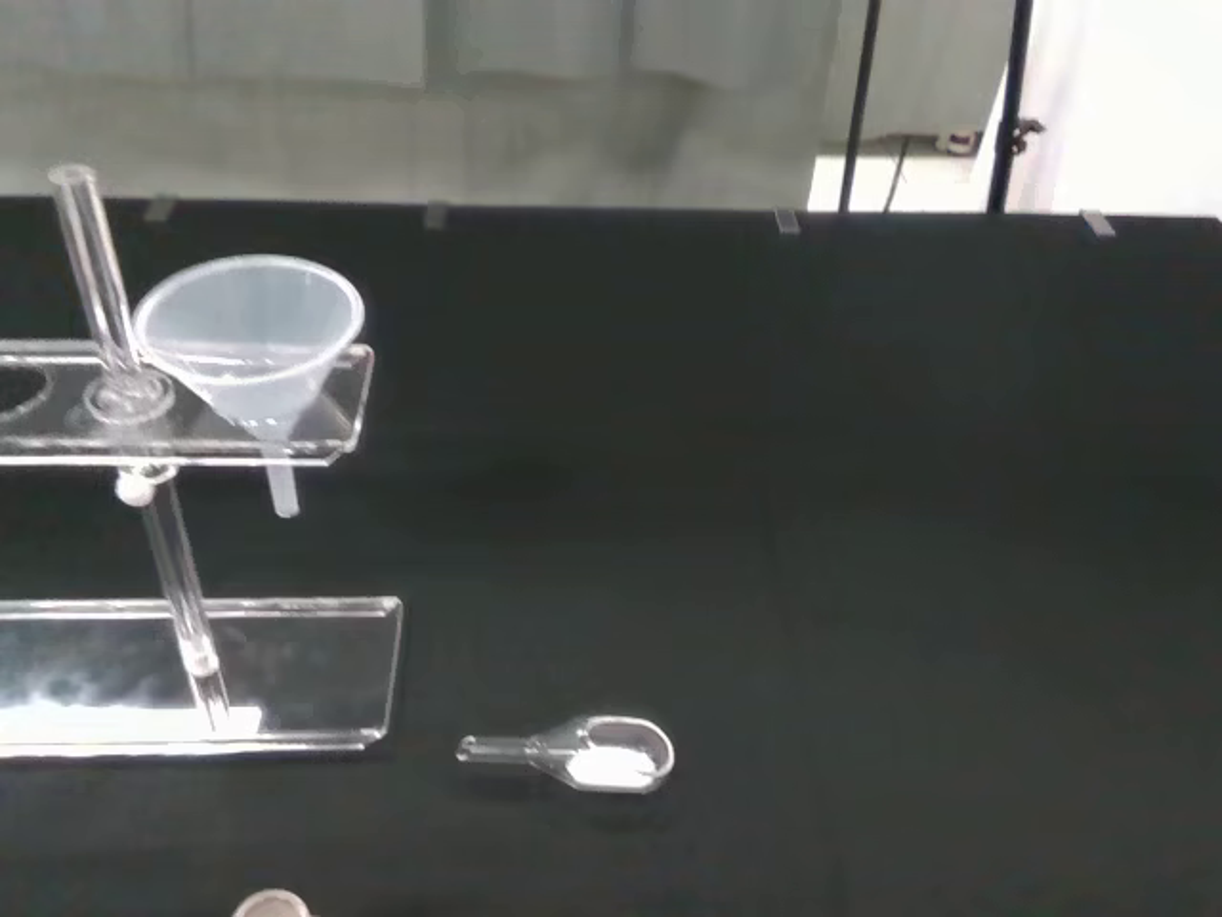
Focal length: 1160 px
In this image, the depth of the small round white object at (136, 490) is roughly 0.503 m.
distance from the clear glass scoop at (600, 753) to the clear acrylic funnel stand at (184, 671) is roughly 0.224 m
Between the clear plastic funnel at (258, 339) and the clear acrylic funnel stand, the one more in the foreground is the clear plastic funnel.
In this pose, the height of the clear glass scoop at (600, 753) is 0.016 m.
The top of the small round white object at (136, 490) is 0.156 m above the table.
